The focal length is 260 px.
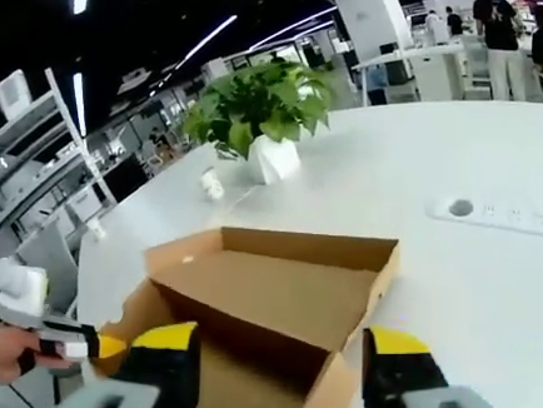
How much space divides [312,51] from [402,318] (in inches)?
251.02

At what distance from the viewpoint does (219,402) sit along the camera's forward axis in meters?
0.210

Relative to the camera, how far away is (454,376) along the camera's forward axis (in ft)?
0.498

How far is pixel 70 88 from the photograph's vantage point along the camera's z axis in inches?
119.65

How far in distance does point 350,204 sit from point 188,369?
41.3 centimetres

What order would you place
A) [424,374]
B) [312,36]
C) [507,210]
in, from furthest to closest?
[312,36] → [507,210] → [424,374]

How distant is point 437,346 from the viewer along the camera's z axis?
186 mm

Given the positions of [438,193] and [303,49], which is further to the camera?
[303,49]

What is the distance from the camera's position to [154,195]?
3.727 feet

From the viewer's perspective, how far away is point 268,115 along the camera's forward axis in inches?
21.55

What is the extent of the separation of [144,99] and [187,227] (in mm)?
5833

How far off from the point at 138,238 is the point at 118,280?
0.679ft

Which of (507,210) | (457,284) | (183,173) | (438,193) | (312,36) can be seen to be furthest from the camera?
(312,36)

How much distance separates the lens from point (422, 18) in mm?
4069

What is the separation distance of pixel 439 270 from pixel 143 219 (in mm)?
928

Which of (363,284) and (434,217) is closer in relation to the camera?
(363,284)

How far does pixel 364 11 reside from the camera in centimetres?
391.1

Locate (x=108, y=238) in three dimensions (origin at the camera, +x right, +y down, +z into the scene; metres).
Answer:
(-0.660, 0.137, 0.913)

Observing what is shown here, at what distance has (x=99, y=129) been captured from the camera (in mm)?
4841

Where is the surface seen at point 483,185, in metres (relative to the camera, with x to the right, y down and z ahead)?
(0.342, -0.030, 0.325)

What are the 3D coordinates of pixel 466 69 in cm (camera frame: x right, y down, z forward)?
(207.2, -145.8, 198.1)

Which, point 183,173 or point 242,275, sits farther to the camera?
point 183,173

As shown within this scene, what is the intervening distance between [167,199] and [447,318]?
3.227ft
